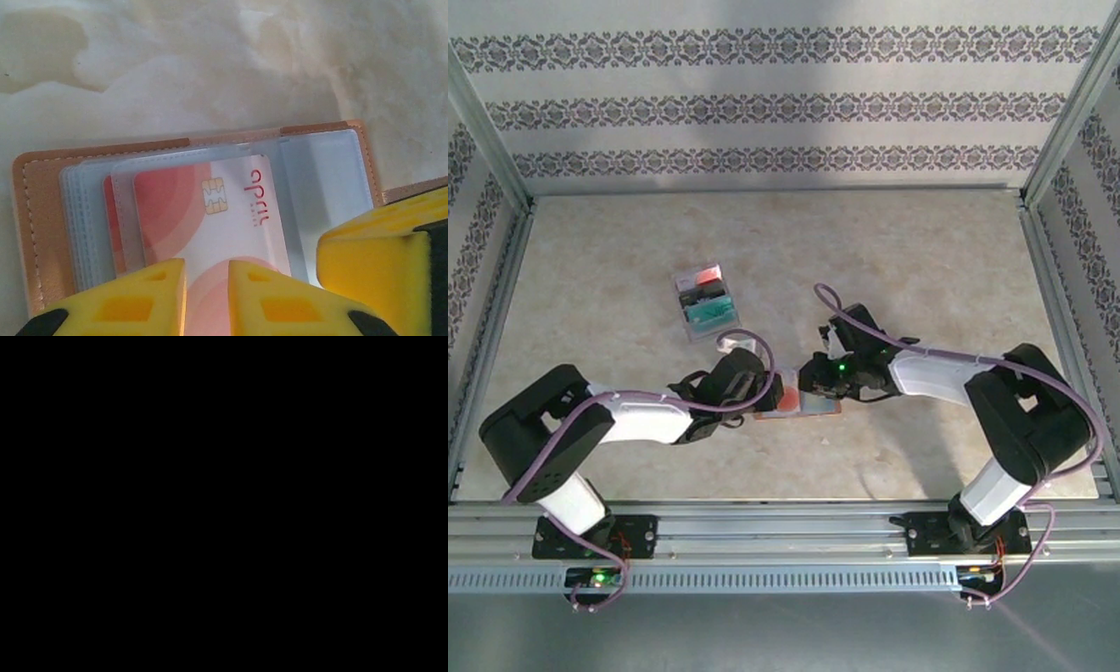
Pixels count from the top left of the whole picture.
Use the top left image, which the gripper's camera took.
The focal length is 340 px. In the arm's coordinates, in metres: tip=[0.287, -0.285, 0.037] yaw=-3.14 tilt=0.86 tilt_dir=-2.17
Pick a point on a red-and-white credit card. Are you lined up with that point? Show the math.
Red-and-white credit card: at (210, 204)
Going straight down, the gripper lands at: (189, 272)
Error right in the picture ≈ 0.008 m
Error up in the picture ≈ 0.021 m
Picture right, in the arm's axes = (cos(yaw), sin(yaw)) = (cos(-3.14), sin(-3.14)) = (-1.000, -0.002)
Picture up, in the arm's axes = (-sin(yaw), cos(yaw)) = (0.002, -1.000)
Move = error right × picture right + error up × picture up = 0.008 × (-1.000, -0.002) + 0.021 × (0.002, -1.000) = (-0.008, -0.021) m
Target = tip + move = (0.287, -0.285) + (-0.008, -0.021) = (0.279, -0.306) m
Length of the move = √((-0.008)² + (-0.021)²) = 0.022 m
Lined up (within 0.02 m)? 0.022 ≥ 0.02, so no
